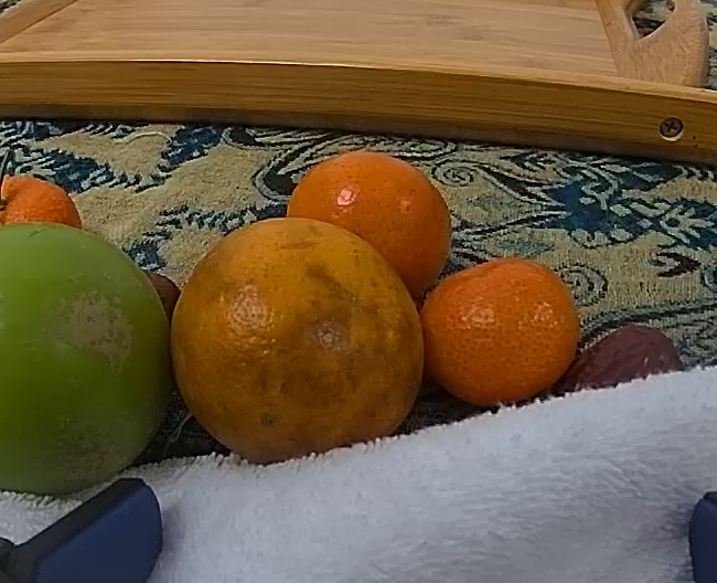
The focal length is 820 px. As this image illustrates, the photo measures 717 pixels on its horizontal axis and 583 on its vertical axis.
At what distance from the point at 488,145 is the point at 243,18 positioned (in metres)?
0.170

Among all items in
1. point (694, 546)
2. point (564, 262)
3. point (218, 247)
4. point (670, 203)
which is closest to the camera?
point (694, 546)

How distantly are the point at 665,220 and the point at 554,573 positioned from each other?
0.143 metres

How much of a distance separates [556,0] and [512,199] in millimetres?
224

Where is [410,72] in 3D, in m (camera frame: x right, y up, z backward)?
(0.017, 0.073, -0.267)

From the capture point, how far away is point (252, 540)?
13.6 cm

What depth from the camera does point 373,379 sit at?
0.509 ft

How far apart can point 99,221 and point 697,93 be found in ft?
0.653

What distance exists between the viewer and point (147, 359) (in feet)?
0.514

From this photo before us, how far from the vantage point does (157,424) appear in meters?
0.163

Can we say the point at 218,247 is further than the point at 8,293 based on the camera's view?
Yes

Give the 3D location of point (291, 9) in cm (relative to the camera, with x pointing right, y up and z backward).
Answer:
(-3.5, 14.2, -39.9)

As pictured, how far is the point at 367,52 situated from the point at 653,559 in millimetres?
255

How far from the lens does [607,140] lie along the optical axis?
270mm

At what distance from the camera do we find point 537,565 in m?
0.134

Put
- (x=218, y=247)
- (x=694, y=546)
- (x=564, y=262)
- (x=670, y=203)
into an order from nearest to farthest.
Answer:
(x=694, y=546)
(x=218, y=247)
(x=564, y=262)
(x=670, y=203)

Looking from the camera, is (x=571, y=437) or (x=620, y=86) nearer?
(x=571, y=437)

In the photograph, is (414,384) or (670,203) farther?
(670,203)

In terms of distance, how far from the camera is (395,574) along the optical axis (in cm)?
12.9

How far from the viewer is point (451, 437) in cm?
14.9

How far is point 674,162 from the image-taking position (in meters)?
0.271

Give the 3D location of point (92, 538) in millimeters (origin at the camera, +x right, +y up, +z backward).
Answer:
(-37, -34, -107)

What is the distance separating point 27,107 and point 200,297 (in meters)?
0.193
